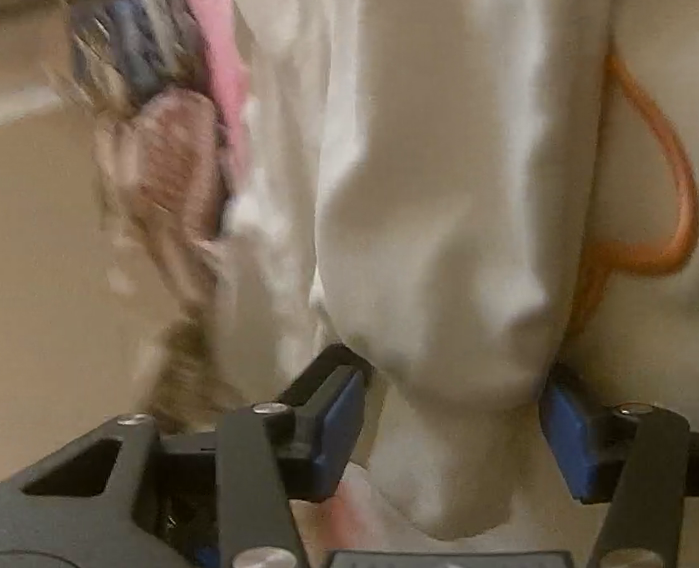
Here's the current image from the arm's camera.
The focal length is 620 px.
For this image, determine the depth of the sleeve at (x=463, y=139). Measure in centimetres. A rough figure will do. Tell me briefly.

The estimated depth of the sleeve at (x=463, y=139) from the camera is 13 centimetres.

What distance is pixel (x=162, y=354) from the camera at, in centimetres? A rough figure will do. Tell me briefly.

From the lens, pixel (x=162, y=354) is about 52 centimetres away.

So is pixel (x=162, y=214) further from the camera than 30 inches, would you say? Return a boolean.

false

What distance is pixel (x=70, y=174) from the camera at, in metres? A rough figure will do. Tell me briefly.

The camera is separated from pixel (x=70, y=174) by 1.75 metres.

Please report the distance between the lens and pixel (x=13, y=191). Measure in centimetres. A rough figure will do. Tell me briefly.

Along the camera's viewing axis, pixel (x=13, y=191) is 168 centimetres out.

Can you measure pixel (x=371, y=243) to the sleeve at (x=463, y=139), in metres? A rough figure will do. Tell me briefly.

The distance of pixel (x=371, y=243) from the sleeve at (x=463, y=139) is about 0.03 metres.

